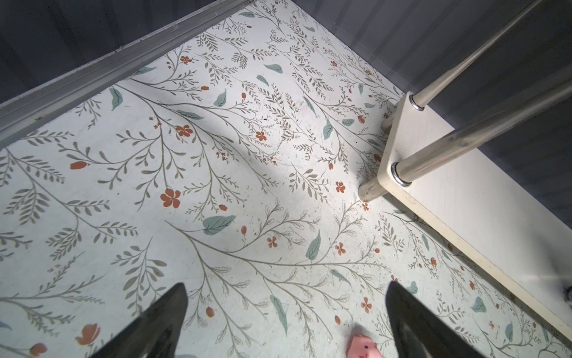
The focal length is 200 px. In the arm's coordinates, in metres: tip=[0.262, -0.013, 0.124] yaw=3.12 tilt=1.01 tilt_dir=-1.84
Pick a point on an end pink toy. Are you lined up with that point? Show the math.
End pink toy: at (362, 345)
Going straight down, the gripper lands at: (240, 295)
Offset right in the image: about 0.118 m
Offset up in the image: about -0.040 m
Image right, in the arm's axes = (cos(yaw), sin(yaw)) = (cos(3.12), sin(3.12)) = (-1.000, 0.022)
Image up, in the arm's axes = (-sin(yaw), cos(yaw)) = (-0.022, -1.000)
Move = offset right * image right + offset up * image up = 0.118 * (-1.000, 0.022) + (-0.040) * (-0.022, -1.000) = (-0.117, 0.043) m
Target = tip + move = (0.262, -0.013) + (-0.117, 0.043) = (0.145, 0.030) m
Distance to move = sqrt((-0.117)^2 + 0.043^2) = 0.125 m
Lined up (within 0.02 m)? 0.125 >= 0.02, so no
